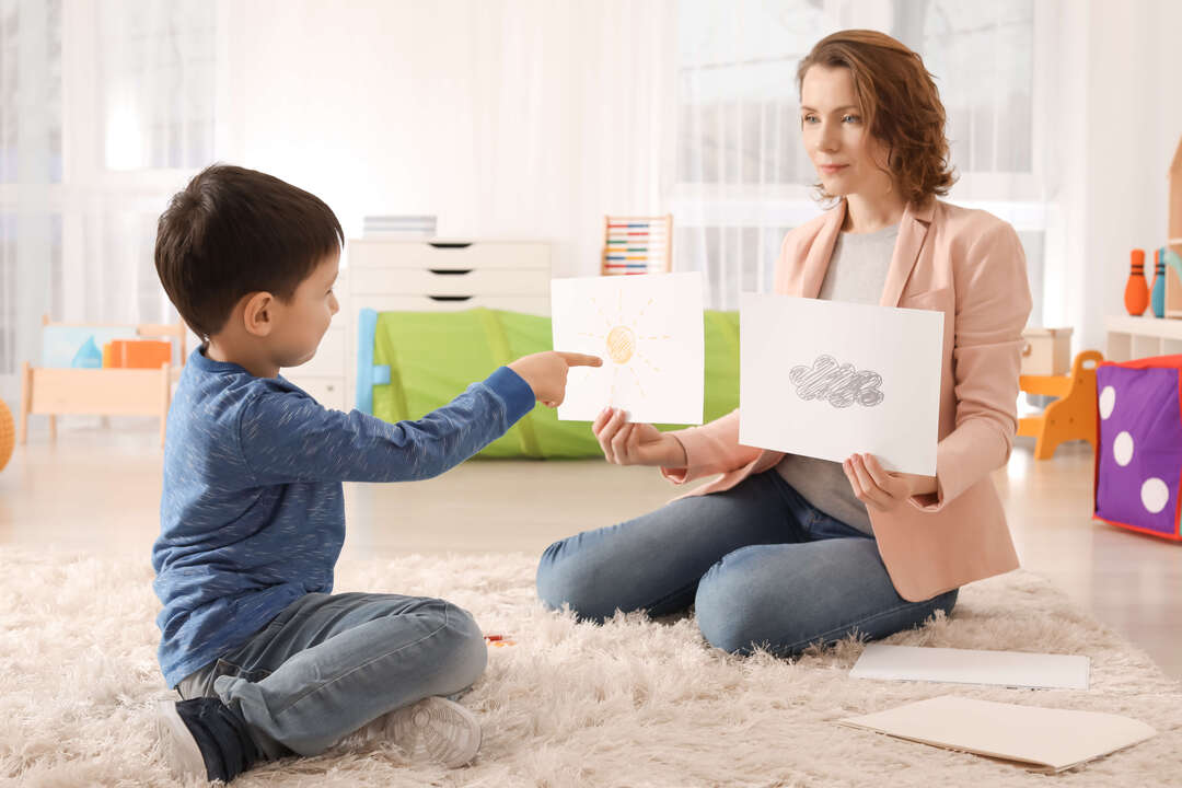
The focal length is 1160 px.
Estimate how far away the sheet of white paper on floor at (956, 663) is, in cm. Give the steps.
Edge pixels: (856, 660), (1090, 674)
Real size ≈ 28.2 cm
Apparent size = √((1090 − 856)² + (674 − 660)²) = 234 px
Distance = focal length × real size ÷ apparent size = 1160 × 28.2 ÷ 234 = 139.8 cm
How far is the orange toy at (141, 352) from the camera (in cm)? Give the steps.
Edge pixels: (102, 353), (171, 354)
Real size ≈ 23.2 cm
Apparent size = √((171 − 102)² + (354 − 353)²) = 69 px
Distance = focal length × real size ÷ apparent size = 1160 × 23.2 ÷ 69 = 390.0 cm
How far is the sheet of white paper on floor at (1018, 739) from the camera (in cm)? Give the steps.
Edge pixels: (854, 717), (1130, 747)
Real size ≈ 27.8 cm
Apparent size = √((1130 − 854)² + (747 − 717)²) = 278 px
Distance = focal length × real size ÷ apparent size = 1160 × 27.8 ÷ 278 = 116.0 cm
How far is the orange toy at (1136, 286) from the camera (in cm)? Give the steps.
Edge pixels: (1136, 248), (1136, 316)
Real size ≈ 18.7 cm
Apparent size = 316 − 248 = 68 px
Distance = focal length × real size ÷ apparent size = 1160 × 18.7 ÷ 68 = 319.0 cm
